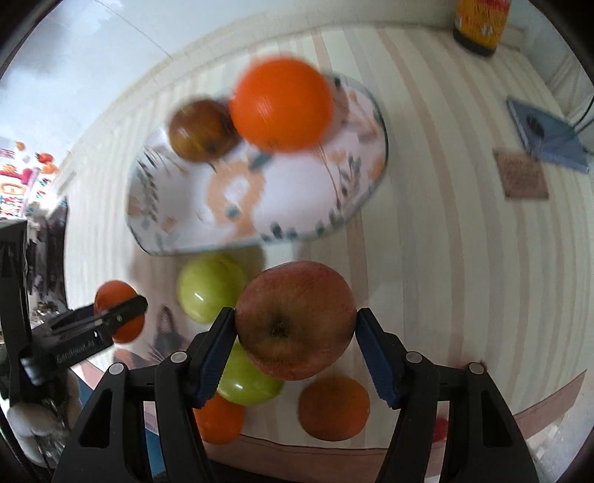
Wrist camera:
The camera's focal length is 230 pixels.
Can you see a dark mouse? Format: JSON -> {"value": false}
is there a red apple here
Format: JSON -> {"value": true}
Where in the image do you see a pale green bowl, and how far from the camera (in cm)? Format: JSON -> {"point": null, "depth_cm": null}
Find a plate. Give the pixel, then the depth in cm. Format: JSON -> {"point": [297, 200], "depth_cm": 16.7}
